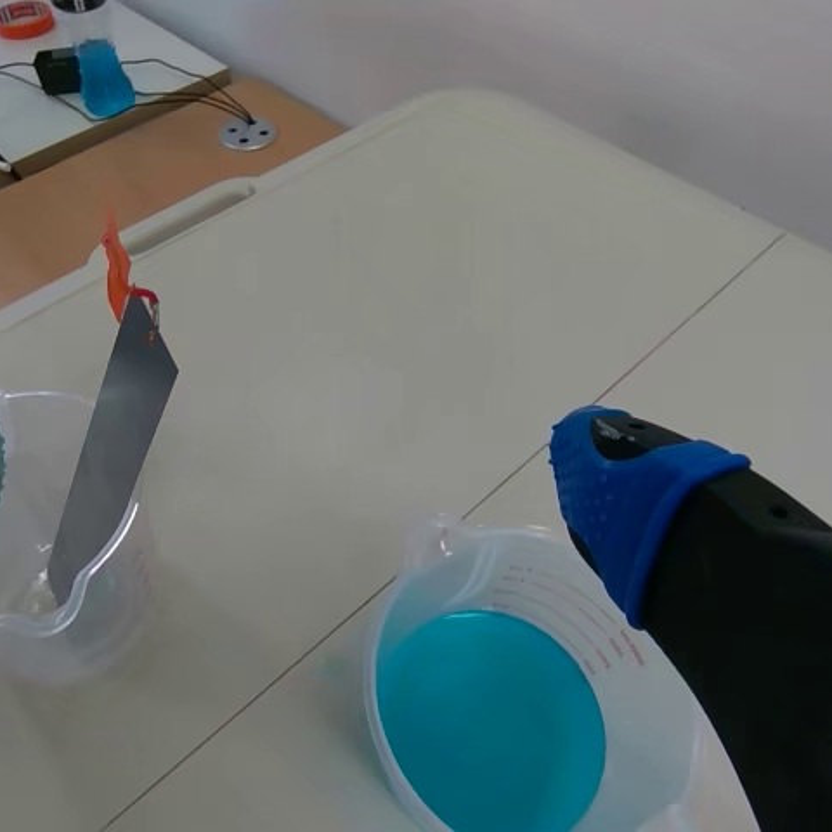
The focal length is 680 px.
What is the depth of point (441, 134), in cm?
48.7
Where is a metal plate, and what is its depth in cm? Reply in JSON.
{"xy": [238, 134], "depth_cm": 87.8}
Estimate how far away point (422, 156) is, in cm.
47.1
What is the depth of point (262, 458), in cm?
33.1
